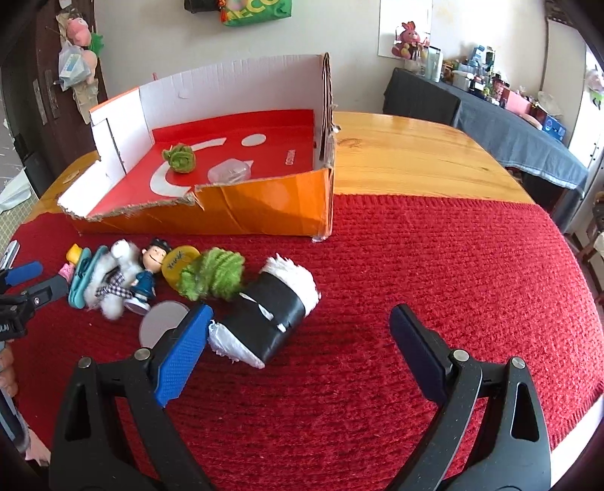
Input: Looking at this photo, is the spot at <396, 388> or the green fuzzy ball at <180, 158> farther from where the picture was taken?
Output: green fuzzy ball at <180, 158>
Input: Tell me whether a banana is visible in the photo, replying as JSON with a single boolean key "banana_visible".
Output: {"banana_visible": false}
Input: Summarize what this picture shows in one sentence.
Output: A black gripper reaches over a table holding a cut-open cardboard box, fuzzy green items, a black-wrapped roll with white ends, and a cluster of small toys and trinkets.
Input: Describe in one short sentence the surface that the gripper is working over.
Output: It is a wooden table partly covered by a red knitted cloth.
